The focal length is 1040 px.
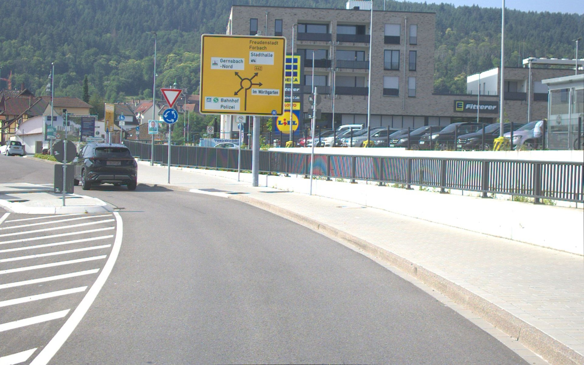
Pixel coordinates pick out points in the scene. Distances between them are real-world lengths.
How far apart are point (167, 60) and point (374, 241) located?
77.9 ft

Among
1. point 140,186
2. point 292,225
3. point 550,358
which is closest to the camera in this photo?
point 550,358

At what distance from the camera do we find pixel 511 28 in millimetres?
41638

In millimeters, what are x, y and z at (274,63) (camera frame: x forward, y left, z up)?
(38342, 576, 4217)

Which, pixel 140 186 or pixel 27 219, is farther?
pixel 140 186

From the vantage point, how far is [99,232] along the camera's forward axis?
66.3 feet

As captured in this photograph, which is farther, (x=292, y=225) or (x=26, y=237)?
(x=292, y=225)

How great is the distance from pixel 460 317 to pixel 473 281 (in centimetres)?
196

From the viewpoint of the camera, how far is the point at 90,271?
13809mm

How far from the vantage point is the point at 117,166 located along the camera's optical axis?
35.9 metres

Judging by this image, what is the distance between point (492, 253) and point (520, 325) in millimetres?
6378

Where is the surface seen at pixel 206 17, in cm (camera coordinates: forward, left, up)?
(3796, 304, 582)

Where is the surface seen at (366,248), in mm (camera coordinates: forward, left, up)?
(17575, -1288, -1162)

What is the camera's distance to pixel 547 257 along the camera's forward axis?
1506cm

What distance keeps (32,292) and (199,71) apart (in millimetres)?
27173

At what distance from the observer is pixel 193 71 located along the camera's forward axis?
40033 mm

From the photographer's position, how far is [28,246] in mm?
17428

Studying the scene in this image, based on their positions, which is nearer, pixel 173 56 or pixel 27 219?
pixel 27 219

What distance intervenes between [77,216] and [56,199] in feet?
14.4

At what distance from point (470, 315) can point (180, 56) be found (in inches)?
1138

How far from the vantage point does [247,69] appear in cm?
3834

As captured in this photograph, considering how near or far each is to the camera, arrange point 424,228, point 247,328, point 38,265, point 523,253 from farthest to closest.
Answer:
point 424,228 > point 523,253 > point 38,265 > point 247,328

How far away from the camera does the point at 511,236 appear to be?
18.6 m
